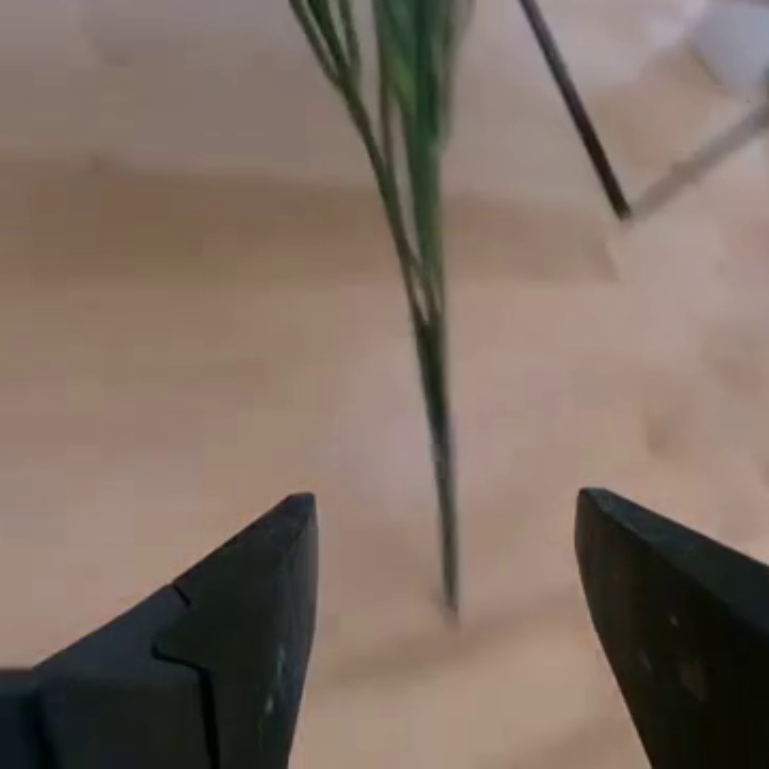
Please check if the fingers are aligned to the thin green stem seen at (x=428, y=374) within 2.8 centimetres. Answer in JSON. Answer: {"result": false}
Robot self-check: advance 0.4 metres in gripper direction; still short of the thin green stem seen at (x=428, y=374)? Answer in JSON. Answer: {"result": false}
